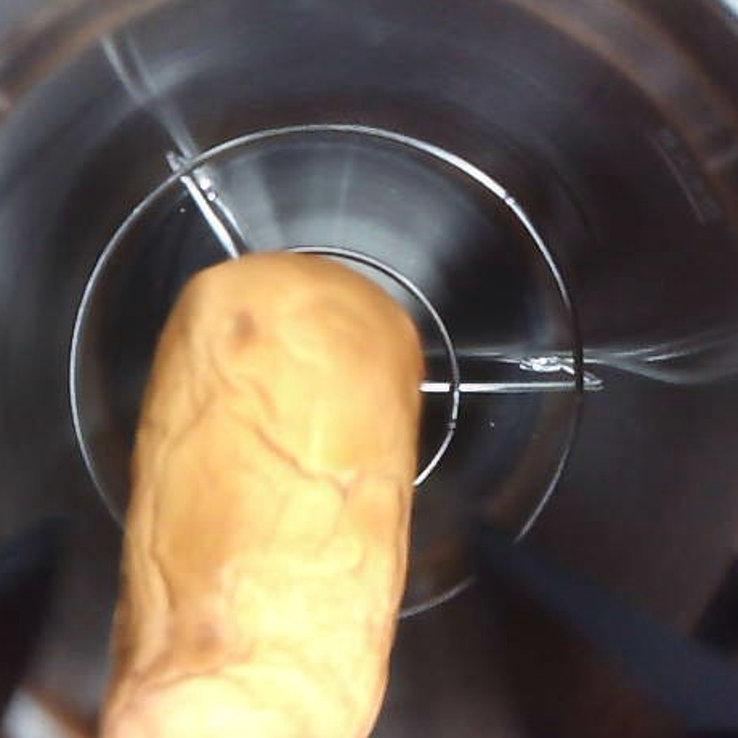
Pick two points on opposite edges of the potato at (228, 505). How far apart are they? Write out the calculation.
True size ≈ 4.4 cm
Edge pixels: (132, 494), (407, 528)
Apparent size = sqrt((407 - 132)^2 + (528 - 494)^2) = 277 px
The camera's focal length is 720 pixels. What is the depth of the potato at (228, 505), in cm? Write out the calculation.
Distance = focal length * true size / apparent size = 720 * 4.4 / 277 = 11.4 cm
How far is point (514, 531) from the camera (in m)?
0.146
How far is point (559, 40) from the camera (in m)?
0.096
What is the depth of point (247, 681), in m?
0.105
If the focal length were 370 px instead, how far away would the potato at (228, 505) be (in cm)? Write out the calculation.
Distance = focal length * true size / apparent size = 370 * 4.4 / 277 = 5.9 cm
